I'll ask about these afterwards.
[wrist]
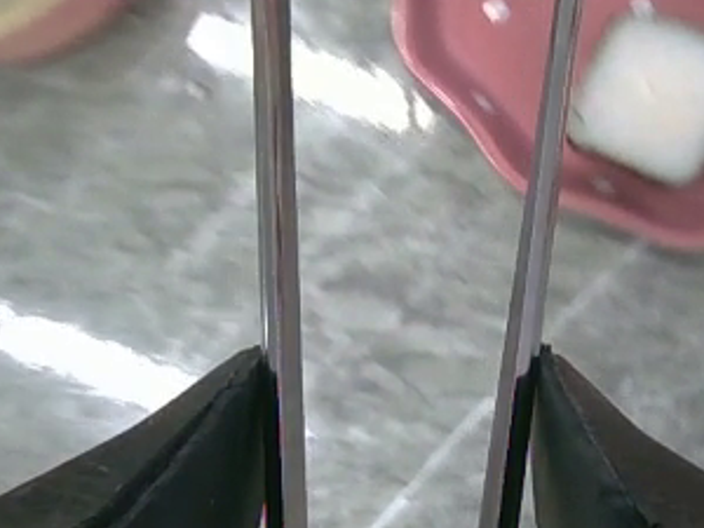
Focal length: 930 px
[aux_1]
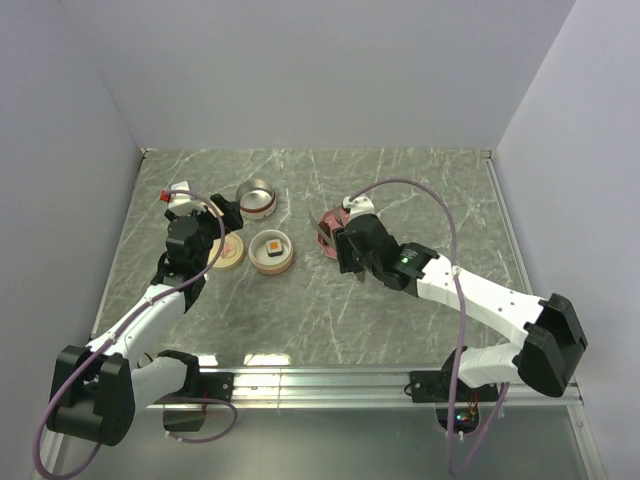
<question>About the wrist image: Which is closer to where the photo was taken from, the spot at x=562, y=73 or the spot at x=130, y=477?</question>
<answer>The spot at x=130, y=477</answer>
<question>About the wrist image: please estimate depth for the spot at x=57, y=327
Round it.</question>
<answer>32 cm</answer>
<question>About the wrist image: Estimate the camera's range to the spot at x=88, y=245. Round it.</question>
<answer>32 cm</answer>
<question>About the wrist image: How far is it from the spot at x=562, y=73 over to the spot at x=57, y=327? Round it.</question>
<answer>18 cm</answer>
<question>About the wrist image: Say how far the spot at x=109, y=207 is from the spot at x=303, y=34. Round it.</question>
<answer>9 cm</answer>
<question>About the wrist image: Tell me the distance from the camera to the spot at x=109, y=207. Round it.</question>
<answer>31 cm</answer>
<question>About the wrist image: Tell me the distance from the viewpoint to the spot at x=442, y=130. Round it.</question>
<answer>30 cm</answer>
